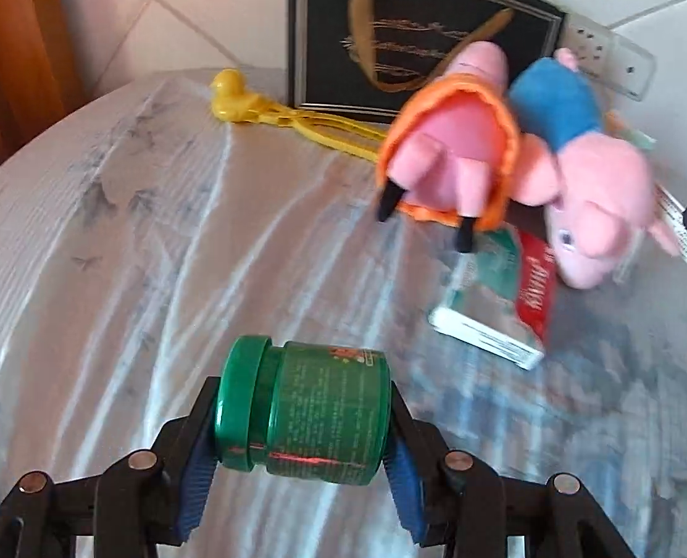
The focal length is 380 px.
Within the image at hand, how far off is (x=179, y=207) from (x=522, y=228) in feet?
0.883

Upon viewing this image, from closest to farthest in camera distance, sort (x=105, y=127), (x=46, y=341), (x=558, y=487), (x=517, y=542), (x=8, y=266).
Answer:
(x=558, y=487)
(x=517, y=542)
(x=46, y=341)
(x=8, y=266)
(x=105, y=127)

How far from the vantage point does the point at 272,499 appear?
15.5 centimetres

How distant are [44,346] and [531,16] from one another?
480 millimetres

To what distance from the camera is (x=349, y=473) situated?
8.5 cm

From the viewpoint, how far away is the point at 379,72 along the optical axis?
0.327 m

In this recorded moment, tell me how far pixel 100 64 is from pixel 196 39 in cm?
17.4

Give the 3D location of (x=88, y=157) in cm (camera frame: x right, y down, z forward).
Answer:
(-25.3, -12.7, 30.6)

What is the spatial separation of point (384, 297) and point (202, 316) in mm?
111

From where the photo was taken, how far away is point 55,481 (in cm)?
13.6

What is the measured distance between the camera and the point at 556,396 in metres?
0.204

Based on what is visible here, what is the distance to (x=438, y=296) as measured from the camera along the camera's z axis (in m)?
0.241

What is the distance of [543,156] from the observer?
0.226 meters

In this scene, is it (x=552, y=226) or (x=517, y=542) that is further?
(x=552, y=226)

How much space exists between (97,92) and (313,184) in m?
0.469

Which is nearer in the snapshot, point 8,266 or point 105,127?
point 8,266

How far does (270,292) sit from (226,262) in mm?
37

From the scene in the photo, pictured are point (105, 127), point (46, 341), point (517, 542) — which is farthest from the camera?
point (105, 127)

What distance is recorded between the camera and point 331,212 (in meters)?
0.279

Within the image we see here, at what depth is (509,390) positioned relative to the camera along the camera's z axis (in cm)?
20.5

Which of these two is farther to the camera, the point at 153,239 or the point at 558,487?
the point at 153,239

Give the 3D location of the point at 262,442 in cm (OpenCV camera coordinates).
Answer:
(-1.8, 3.8, 8.1)

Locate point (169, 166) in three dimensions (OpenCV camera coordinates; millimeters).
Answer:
(-152, -102, 302)
